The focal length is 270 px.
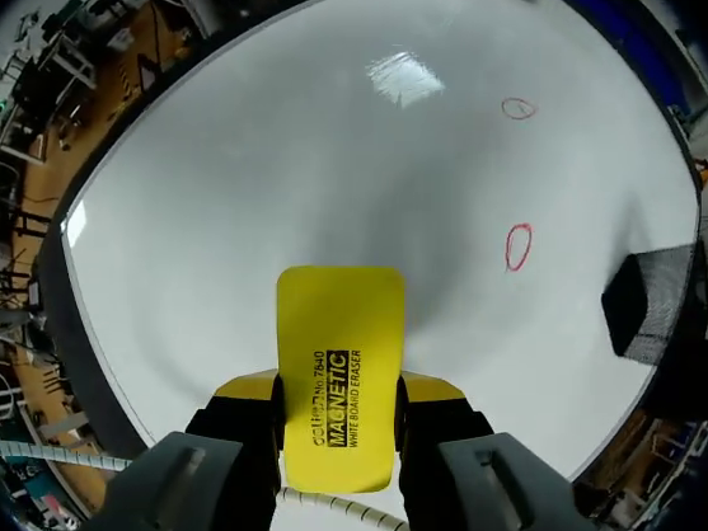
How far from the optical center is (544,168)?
0.528 feet

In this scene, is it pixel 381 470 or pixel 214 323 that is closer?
pixel 381 470

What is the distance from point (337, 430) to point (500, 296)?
13.0 cm

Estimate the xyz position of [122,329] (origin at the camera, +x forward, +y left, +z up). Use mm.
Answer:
(165, 202, -59)

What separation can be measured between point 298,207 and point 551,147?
0.685 ft

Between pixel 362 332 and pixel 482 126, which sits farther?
pixel 482 126

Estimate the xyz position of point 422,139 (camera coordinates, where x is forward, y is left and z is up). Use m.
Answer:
(0.165, -0.048, 0.086)

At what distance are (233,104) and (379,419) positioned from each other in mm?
233

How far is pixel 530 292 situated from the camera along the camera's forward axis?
15.6 cm

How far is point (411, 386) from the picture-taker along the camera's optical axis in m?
0.086

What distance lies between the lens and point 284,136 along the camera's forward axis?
6.66 inches

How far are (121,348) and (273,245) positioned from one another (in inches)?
7.11

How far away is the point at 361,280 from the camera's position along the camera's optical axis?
0.094m

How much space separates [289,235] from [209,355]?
102 mm

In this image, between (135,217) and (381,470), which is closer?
(381,470)

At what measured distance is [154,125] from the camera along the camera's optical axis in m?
0.177

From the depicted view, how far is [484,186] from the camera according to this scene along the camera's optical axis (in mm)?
162

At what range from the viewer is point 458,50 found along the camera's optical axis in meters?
0.170

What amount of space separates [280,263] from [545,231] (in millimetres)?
188

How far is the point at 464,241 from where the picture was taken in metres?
0.160

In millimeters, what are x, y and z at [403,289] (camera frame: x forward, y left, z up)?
(95, -18, -8)
